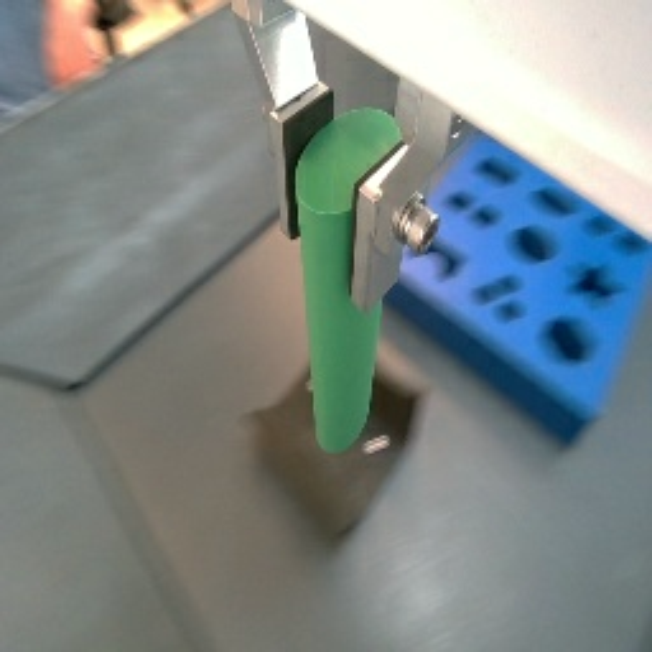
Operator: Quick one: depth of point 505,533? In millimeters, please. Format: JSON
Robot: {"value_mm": 346}
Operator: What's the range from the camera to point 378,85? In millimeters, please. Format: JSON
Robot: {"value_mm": 629}
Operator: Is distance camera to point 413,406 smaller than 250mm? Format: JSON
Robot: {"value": false}
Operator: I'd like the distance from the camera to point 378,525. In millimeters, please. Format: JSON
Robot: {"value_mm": 355}
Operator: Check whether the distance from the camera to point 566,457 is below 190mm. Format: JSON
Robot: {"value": false}
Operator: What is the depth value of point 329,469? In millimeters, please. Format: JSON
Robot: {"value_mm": 373}
